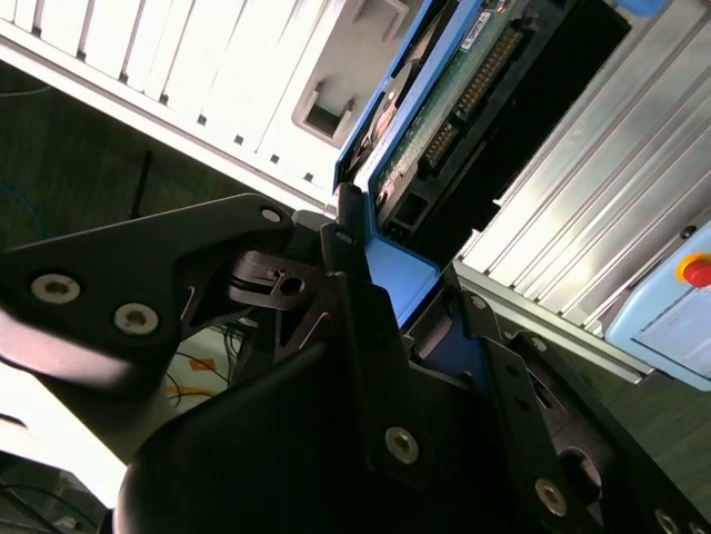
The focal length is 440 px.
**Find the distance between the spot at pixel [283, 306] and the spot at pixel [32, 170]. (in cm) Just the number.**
154.9

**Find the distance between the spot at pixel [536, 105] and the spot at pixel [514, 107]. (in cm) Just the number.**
0.5

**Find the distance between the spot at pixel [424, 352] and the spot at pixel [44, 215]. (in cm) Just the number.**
160.5

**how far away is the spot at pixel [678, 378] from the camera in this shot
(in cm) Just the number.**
56.5

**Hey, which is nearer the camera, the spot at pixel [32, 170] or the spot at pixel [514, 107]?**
spot at pixel [514, 107]

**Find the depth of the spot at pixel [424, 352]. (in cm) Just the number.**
12.8

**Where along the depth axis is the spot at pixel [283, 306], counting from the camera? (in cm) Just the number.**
11.2

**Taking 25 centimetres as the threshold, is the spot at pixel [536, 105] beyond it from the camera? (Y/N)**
N

